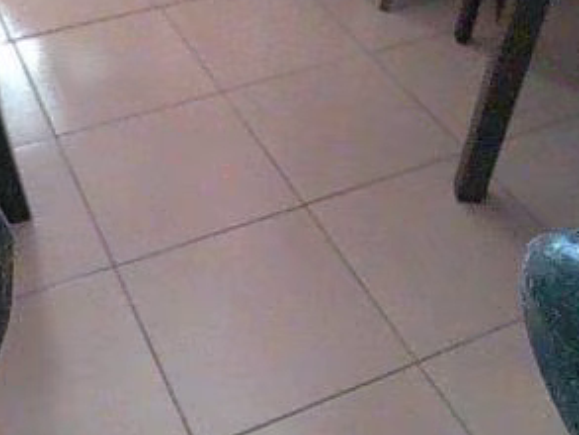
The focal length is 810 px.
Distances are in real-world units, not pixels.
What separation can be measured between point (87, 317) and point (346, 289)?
1.029ft

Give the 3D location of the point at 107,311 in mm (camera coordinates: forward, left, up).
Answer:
(949, 218, -112)

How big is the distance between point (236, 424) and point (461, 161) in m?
0.464

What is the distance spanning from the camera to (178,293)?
3.192 ft

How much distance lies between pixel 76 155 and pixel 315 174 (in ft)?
1.115

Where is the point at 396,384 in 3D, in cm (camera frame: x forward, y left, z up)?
(91.6, -11.7, -18.6)

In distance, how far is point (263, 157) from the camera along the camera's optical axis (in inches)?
45.19

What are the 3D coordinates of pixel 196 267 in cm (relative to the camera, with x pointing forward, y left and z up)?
(100.3, 11.8, -6.3)

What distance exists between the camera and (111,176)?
3.608 feet

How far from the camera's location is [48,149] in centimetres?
112.9

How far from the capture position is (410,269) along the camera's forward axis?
3.364ft

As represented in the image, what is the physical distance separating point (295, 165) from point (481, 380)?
1.283 ft

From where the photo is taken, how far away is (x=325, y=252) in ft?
3.390

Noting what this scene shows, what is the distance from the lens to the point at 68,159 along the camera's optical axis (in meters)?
1.119

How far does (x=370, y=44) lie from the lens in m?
1.351

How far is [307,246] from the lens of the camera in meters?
1.039

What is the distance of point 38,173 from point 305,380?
47.8cm

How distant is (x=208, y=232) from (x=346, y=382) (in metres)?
0.269
